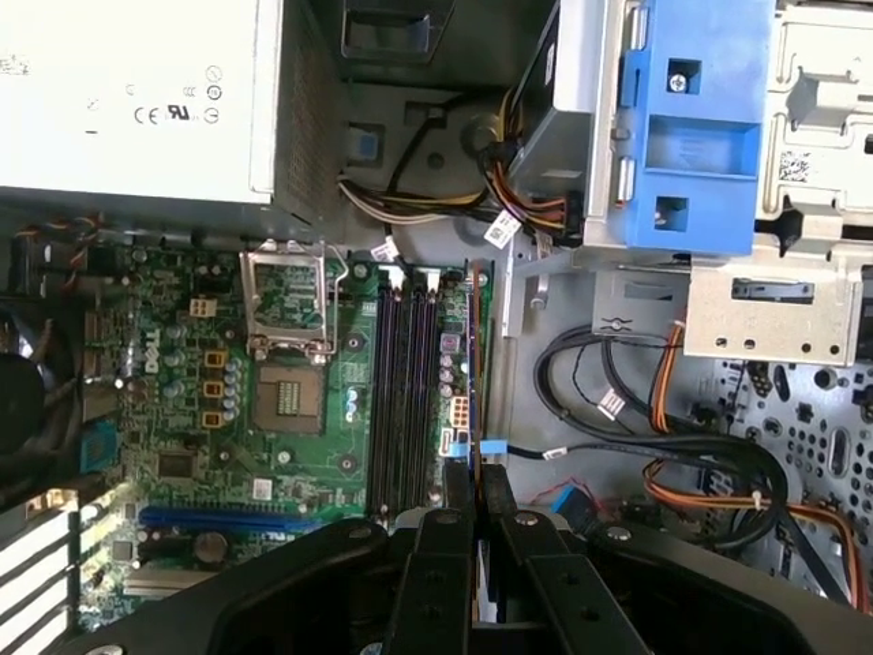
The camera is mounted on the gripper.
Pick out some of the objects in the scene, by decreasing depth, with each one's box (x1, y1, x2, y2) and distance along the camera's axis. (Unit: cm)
green motherboard: [78, 246, 473, 630], 33.1 cm
orange wire bundle: [490, 89, 566, 228], 30.4 cm
orange wire bundle: [649, 321, 685, 434], 30.1 cm
black cable bundle: [533, 326, 788, 549], 28.6 cm
orange wire bundle: [15, 216, 102, 292], 26.7 cm
black cooling fan: [0, 296, 83, 510], 24.9 cm
white power supply: [0, 0, 342, 224], 17.8 cm

